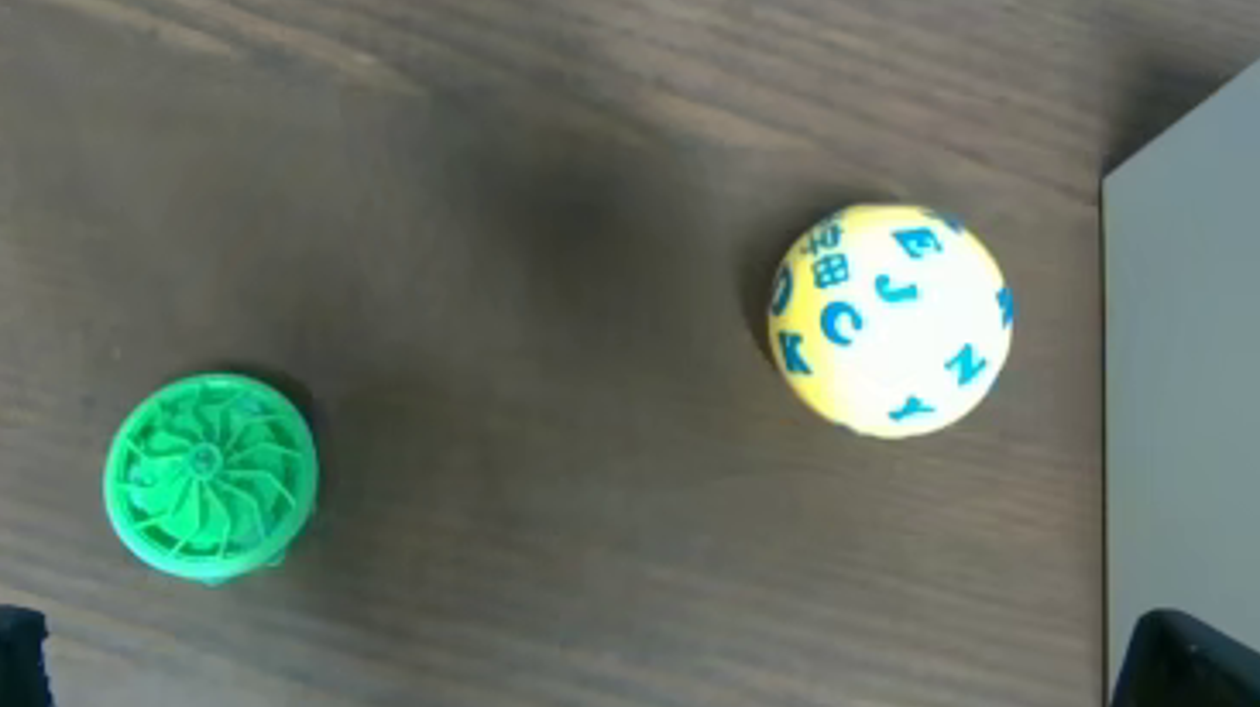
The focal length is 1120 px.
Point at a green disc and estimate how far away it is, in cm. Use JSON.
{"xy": [214, 475], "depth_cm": 27.8}
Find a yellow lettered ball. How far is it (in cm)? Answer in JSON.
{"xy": [887, 320], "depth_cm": 28.4}
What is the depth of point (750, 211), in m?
0.360
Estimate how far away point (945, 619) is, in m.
0.320
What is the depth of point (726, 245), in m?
0.353
